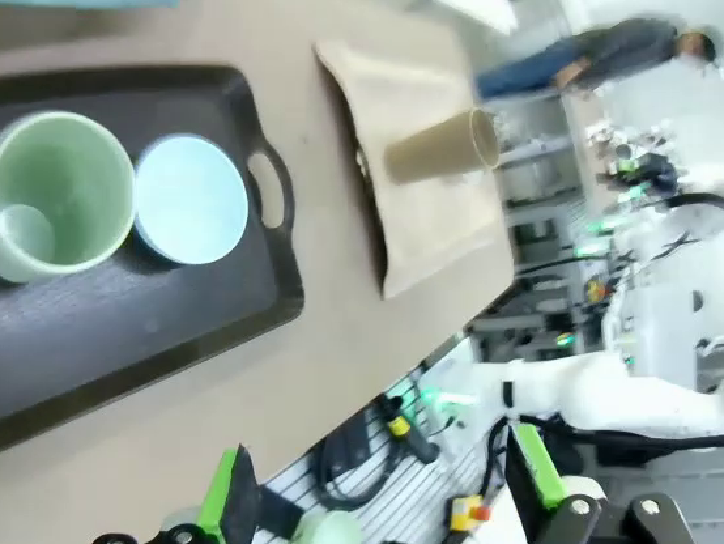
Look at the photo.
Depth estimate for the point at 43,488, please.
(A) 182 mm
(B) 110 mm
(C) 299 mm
C
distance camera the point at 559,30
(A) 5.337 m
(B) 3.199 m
B
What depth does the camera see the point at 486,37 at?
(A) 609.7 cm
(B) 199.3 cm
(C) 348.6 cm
C
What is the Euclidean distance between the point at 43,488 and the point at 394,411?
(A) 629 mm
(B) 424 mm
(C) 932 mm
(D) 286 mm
A
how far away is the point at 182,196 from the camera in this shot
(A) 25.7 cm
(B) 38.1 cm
B
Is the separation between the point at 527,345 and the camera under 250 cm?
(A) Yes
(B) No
B
